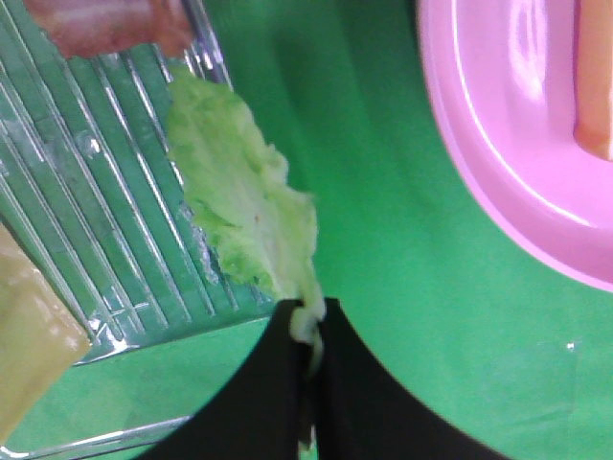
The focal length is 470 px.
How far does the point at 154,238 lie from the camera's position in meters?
0.20

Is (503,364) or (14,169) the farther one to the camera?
(503,364)

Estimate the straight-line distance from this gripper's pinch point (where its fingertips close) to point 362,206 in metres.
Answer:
0.08

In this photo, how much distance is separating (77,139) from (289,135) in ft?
0.26

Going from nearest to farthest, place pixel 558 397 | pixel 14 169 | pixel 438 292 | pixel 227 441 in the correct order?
1. pixel 227 441
2. pixel 14 169
3. pixel 438 292
4. pixel 558 397

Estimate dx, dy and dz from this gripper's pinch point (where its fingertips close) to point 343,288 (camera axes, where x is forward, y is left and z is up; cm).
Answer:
(9.0, -1.7, -0.4)

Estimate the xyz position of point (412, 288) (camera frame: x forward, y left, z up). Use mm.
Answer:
(211, -48, -36)

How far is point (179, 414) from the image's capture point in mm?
238

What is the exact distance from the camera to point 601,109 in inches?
6.07

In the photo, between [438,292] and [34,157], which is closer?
[34,157]

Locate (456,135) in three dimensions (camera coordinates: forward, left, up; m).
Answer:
(0.157, -0.050, 0.024)

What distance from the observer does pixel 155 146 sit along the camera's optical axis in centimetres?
18.1

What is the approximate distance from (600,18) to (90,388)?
0.839ft

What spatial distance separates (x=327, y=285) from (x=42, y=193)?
122 mm

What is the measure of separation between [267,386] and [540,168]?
5.54 inches

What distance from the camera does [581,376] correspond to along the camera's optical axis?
231 mm

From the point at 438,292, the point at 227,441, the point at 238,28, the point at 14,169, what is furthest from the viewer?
the point at 438,292

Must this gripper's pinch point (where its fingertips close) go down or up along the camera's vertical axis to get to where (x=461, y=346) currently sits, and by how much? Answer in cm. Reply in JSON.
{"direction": "down", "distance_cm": 3.3}

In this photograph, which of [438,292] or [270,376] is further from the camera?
[438,292]

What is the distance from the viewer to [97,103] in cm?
17.4

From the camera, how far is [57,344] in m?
0.20

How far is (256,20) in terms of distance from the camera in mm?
164

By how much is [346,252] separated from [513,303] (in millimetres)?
80

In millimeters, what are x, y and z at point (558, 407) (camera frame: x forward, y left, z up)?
(239, -128, -100)

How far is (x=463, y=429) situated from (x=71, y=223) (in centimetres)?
21.3

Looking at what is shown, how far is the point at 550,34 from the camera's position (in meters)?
0.16

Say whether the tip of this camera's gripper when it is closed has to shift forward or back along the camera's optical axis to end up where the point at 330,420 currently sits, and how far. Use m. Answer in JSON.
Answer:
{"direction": "back", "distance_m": 0.048}
